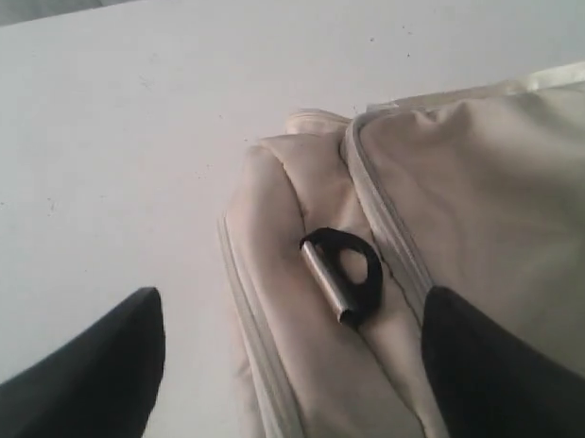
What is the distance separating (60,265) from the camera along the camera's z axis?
1.504 ft

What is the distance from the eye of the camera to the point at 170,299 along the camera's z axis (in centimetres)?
42.8

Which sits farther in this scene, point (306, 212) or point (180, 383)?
point (180, 383)

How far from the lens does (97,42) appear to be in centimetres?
59.2

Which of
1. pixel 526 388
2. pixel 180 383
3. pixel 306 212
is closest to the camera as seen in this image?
pixel 526 388

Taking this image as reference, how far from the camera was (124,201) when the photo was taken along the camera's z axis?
1.579 feet

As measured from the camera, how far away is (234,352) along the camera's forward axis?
0.40 metres

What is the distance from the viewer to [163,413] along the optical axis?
38.8cm

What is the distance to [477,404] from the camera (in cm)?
9.2

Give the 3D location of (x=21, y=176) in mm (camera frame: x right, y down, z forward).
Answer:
(-299, -48, 513)

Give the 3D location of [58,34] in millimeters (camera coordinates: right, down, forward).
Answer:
(-311, -245, 610)

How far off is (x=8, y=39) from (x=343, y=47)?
453 mm

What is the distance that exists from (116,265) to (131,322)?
1.241 feet

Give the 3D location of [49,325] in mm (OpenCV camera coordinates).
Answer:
(-222, 97, 433)

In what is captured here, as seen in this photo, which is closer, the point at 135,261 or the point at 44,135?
the point at 135,261

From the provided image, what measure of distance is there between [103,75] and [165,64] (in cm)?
7.9

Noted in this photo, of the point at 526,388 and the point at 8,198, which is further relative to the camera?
the point at 8,198

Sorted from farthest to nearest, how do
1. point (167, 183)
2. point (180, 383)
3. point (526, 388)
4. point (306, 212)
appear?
1. point (167, 183)
2. point (180, 383)
3. point (306, 212)
4. point (526, 388)

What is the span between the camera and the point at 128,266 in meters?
0.45

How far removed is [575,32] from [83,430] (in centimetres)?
57.9

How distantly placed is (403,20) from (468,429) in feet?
1.73

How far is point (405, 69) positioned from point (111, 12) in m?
0.40

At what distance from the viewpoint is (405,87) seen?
494 millimetres
